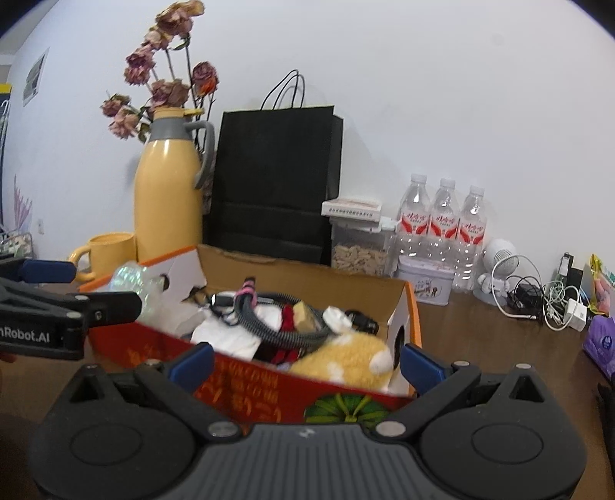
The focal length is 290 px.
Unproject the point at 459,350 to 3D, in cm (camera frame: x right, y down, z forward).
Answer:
(20.0, 9.7, 33.3)

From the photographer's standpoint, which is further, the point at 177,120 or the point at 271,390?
the point at 177,120

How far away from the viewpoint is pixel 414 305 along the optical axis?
0.278 meters

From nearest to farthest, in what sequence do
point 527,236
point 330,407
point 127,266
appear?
1. point 330,407
2. point 127,266
3. point 527,236

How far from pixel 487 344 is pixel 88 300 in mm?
448

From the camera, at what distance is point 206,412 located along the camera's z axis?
0.201 ft

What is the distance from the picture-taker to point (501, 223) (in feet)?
1.697

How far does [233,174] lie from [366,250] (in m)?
0.310

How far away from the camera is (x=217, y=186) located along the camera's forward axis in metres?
0.566

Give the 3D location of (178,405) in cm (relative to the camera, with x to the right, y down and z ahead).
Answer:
(-3.3, 3.3, 6.2)

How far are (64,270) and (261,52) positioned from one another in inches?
26.40

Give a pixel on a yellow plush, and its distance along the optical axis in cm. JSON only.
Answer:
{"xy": [341, 357], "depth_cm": 21.4}

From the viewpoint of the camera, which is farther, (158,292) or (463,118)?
(463,118)

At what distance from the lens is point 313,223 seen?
1.698 feet

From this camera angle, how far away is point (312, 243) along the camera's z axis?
52.9 cm

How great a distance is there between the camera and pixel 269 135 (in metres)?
0.506

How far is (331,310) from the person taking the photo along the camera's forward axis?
0.256 m

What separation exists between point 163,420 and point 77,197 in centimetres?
129.1

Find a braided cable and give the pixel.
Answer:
[266, 330]

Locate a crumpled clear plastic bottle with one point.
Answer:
(132, 278)

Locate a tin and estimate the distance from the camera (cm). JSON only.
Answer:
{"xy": [423, 284], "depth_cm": 47.4}
